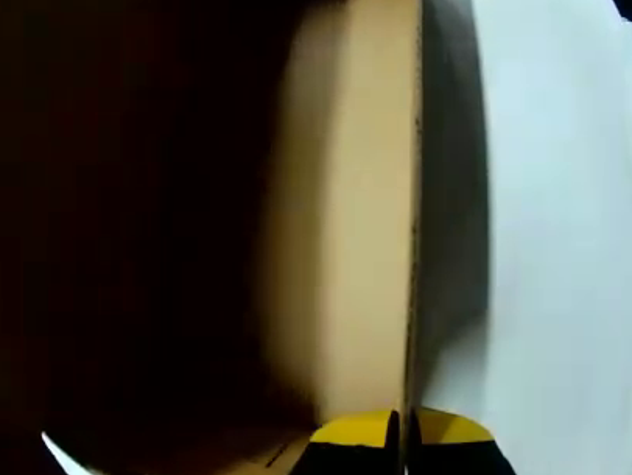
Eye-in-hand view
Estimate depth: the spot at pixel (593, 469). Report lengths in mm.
94 millimetres.
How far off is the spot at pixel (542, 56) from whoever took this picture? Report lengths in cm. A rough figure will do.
14 centimetres.
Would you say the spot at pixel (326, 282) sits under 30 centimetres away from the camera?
Yes.
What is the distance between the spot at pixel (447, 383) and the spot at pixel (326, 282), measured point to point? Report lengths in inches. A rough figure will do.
3 inches.
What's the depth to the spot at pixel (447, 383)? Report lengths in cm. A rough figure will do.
13 centimetres.
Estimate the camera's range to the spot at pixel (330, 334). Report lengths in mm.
145 millimetres.
